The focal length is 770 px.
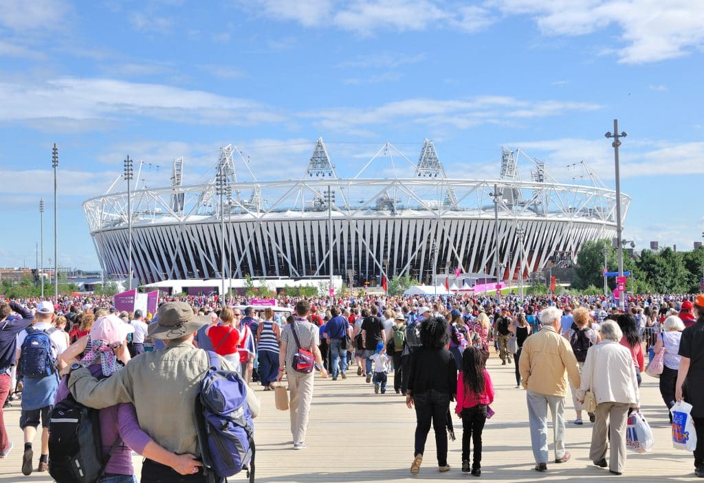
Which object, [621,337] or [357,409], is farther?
[357,409]

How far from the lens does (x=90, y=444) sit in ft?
12.7

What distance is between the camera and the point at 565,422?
1038cm

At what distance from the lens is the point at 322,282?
66188mm

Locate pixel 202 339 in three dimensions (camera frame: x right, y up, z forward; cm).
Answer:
(-201, -132, 1030)

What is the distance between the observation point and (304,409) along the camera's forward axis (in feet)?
28.3

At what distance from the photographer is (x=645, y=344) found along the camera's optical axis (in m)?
18.9

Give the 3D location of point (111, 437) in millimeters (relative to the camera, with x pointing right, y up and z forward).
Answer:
(-1247, -1021, 3973)

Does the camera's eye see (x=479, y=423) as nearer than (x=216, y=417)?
No

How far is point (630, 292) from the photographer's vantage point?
56.8 metres

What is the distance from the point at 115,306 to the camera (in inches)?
947

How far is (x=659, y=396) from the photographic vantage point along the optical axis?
13094 mm

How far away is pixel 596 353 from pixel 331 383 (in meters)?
9.52

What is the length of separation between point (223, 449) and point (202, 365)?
45 centimetres

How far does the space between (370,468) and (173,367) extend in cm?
399

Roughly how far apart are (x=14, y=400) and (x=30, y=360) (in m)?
7.42

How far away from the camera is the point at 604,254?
64250mm

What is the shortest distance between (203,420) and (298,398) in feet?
16.8

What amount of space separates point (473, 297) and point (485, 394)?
34181 millimetres

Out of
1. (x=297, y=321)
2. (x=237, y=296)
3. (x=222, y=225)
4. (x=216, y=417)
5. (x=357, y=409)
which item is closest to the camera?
(x=216, y=417)

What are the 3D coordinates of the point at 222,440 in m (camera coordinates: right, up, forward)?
(-0.62, -0.95, 3.66)

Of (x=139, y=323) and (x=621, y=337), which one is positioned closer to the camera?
(x=621, y=337)

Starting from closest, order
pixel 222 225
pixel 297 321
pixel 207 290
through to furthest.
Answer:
pixel 297 321, pixel 222 225, pixel 207 290
